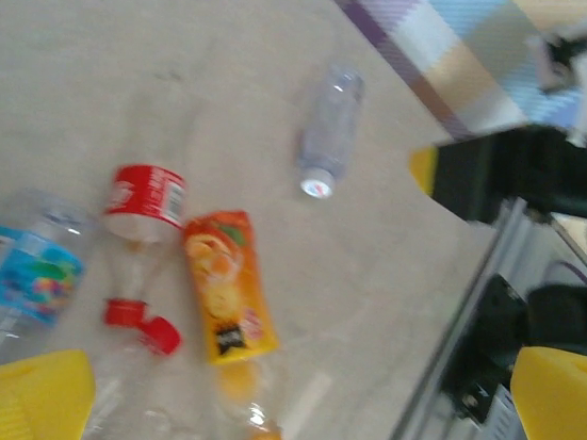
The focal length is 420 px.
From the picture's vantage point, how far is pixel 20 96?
1.227 ft

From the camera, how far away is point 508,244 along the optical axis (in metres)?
0.632

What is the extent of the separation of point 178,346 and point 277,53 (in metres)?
0.391

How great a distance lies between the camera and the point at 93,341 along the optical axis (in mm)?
333

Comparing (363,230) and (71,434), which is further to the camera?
(363,230)

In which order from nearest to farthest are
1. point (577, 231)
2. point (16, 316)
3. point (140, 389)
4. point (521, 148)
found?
point (521, 148)
point (16, 316)
point (140, 389)
point (577, 231)

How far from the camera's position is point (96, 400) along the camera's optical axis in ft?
1.040

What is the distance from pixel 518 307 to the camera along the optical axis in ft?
1.871

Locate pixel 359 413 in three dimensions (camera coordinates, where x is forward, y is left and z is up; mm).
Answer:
(418, -66, -194)

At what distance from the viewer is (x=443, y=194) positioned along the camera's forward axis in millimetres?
276

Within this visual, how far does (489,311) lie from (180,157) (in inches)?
17.04

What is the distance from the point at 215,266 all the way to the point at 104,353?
111 mm

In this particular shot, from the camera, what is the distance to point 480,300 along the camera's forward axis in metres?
0.554

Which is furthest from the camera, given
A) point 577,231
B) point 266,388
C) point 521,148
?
point 577,231

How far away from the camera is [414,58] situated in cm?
69.8

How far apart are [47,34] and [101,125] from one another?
0.108m

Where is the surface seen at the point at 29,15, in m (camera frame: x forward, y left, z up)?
(0.405, 0.258, 0.200)

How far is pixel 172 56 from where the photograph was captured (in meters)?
0.466

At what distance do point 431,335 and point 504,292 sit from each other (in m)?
0.151

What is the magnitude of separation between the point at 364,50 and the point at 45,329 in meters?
0.557

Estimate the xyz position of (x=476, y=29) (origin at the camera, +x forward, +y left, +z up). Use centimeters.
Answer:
(61.5, -27.6, 28.7)

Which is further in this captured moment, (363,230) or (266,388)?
(363,230)
